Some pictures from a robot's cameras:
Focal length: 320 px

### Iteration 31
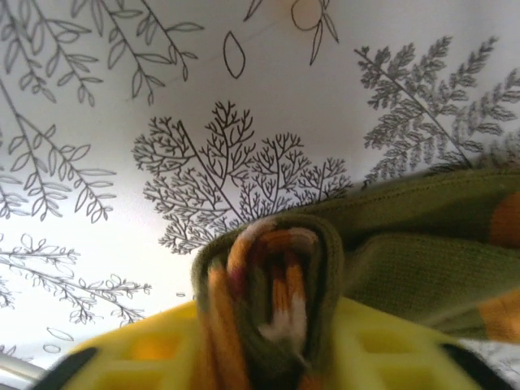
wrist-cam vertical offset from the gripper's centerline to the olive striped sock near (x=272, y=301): Up 1.7cm.

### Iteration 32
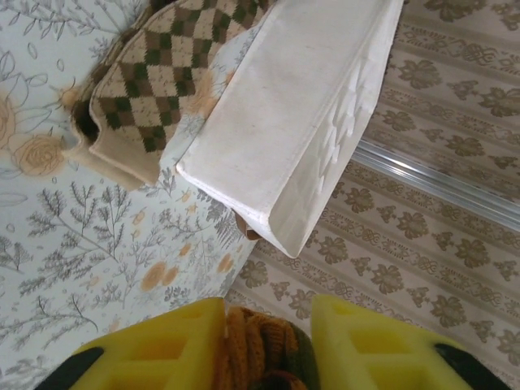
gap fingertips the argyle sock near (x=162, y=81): 19.7cm.

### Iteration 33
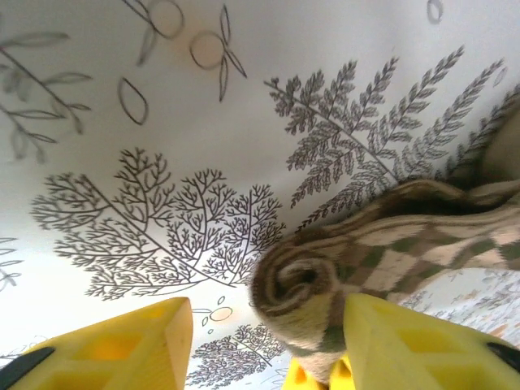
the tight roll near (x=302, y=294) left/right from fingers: Right 1.0cm.

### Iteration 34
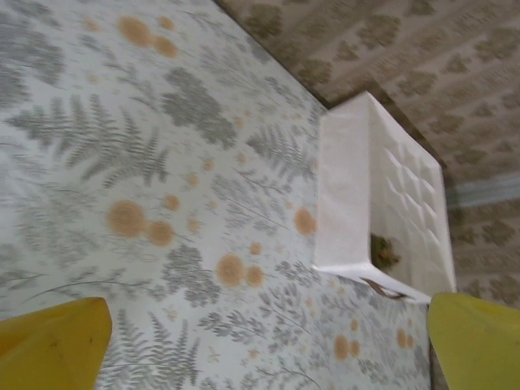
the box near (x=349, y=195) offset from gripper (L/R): Right 13.7cm.
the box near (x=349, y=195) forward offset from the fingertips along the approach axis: 39.2cm.
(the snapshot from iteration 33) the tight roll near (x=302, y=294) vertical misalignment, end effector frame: Up 0.2cm.
